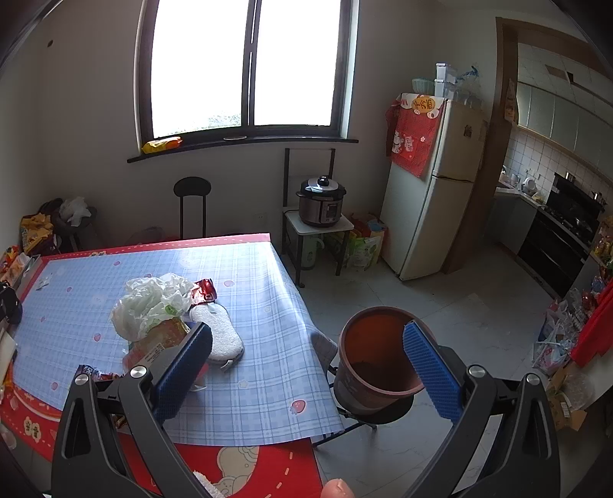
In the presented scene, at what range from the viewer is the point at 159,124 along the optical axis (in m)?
1.145

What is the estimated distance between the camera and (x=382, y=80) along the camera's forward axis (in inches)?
51.73

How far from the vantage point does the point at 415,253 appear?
156.4 cm

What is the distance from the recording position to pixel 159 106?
1.072m

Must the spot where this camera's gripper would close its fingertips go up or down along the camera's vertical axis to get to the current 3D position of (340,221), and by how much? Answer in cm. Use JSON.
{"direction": "up", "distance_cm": 25.3}

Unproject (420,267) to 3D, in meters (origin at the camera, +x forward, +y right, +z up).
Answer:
(1.692, 0.902, -0.098)

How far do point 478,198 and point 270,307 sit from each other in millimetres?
1774

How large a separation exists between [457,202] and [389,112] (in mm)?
818

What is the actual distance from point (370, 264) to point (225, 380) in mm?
1626

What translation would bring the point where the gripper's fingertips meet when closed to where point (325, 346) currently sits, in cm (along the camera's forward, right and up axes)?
(35.3, 4.4, -16.0)

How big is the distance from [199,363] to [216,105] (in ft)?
5.340

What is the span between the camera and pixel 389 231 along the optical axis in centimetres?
179.3

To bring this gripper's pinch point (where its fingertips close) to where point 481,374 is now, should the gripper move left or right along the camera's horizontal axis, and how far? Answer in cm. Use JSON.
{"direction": "right", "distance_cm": 6.4}

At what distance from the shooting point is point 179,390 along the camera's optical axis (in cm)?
7.4

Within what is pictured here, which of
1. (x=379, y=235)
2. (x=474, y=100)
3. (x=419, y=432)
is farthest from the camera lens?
(x=379, y=235)

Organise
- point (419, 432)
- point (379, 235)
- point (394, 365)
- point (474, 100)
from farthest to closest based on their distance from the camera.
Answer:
point (379, 235), point (474, 100), point (419, 432), point (394, 365)

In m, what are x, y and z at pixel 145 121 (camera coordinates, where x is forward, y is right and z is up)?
(1.069, -1.016, 0.851)

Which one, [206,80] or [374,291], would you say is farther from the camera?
[374,291]

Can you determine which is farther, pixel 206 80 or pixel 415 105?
pixel 415 105

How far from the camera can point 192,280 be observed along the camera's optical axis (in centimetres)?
60.3

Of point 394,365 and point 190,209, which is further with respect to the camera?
point 190,209

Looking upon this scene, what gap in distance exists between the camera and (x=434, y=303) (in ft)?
5.115

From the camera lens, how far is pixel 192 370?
87 millimetres

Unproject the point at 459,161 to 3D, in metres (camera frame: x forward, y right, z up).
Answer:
(1.195, 0.991, 0.602)

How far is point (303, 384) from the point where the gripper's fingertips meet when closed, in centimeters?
30.3

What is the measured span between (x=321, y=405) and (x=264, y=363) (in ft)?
0.470

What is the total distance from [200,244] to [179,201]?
858mm
